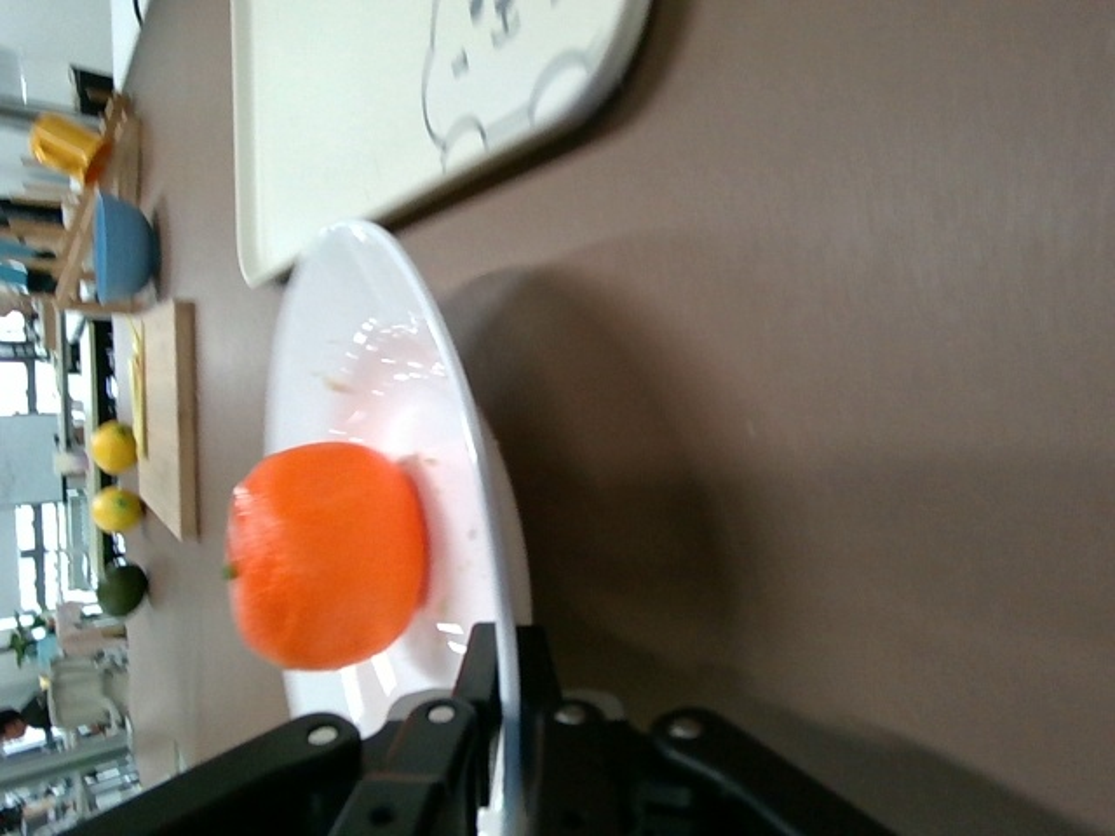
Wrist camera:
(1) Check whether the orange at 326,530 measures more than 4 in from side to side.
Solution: No
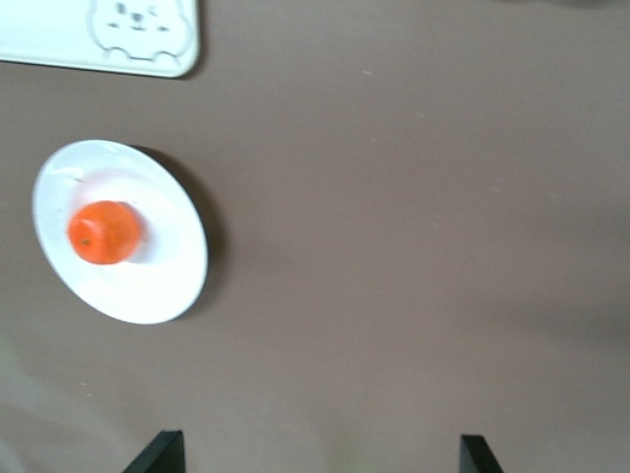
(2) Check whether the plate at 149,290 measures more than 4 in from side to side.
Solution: Yes
